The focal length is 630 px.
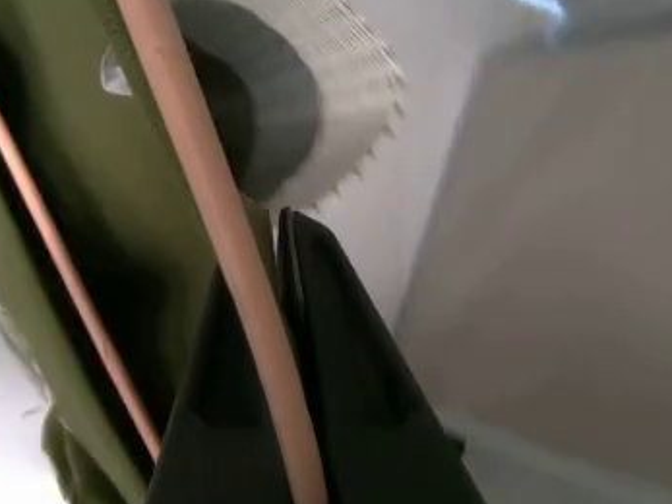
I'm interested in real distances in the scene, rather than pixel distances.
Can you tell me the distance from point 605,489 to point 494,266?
44.3 centimetres

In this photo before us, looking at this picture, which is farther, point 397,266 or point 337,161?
point 397,266

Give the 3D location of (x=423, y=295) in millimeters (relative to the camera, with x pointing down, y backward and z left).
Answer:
(91, -1382, -175)

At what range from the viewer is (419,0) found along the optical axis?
1.400m

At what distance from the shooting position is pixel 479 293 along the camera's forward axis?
1292 millimetres

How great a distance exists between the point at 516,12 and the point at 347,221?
69.8 centimetres

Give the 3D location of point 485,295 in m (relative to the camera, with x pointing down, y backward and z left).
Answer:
(0.083, -1.280, -0.277)

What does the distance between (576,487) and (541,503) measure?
61mm

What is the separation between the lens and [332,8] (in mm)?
762

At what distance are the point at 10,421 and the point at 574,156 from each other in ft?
3.658

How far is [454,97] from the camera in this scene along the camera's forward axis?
1471 millimetres

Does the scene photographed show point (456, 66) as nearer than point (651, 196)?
No

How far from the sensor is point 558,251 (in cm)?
121.1

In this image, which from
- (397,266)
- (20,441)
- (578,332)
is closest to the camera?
(20,441)

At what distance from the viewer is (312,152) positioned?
2.978ft

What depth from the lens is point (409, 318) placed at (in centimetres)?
138.4

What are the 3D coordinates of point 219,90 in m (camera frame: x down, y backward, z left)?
(-0.270, -1.023, 0.196)

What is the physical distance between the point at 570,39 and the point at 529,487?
88.2 cm

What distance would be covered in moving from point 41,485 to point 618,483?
0.893 metres

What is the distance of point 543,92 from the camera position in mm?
1369

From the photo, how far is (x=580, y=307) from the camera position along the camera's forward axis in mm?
1146

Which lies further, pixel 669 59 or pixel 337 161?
pixel 669 59

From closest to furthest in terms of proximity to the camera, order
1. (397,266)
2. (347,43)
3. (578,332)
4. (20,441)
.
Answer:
(347,43) < (20,441) < (578,332) < (397,266)
